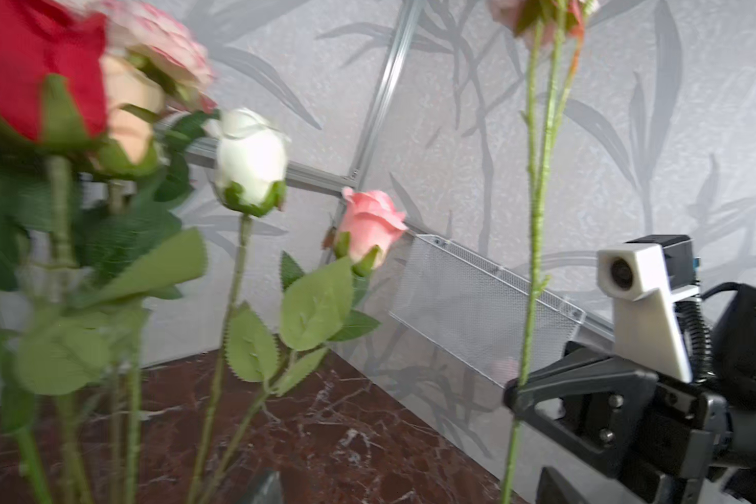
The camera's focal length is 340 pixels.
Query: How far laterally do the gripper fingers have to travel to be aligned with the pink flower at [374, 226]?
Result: 0.021 meters left.
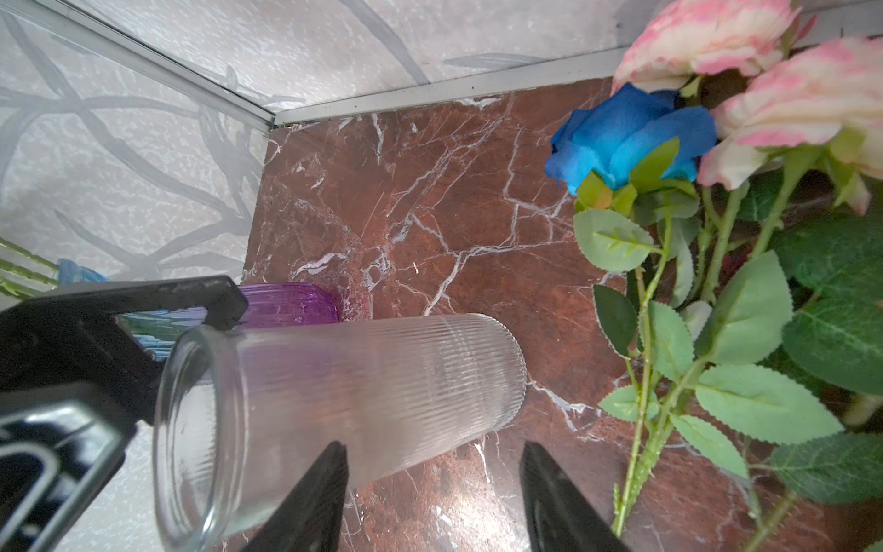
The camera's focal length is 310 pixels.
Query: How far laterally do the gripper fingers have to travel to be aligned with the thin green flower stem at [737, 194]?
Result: 0.160 meters right.
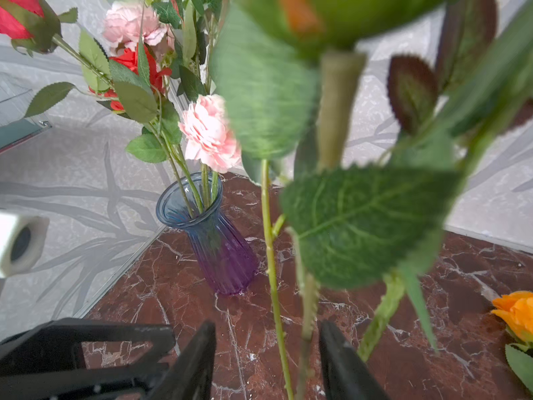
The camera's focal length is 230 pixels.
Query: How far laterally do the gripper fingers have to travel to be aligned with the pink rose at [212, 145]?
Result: 0.047 meters left.
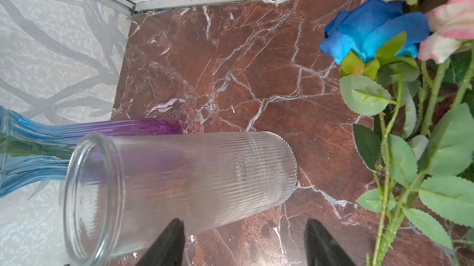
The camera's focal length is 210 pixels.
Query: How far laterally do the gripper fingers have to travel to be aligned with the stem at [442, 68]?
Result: 0.165 meters right.
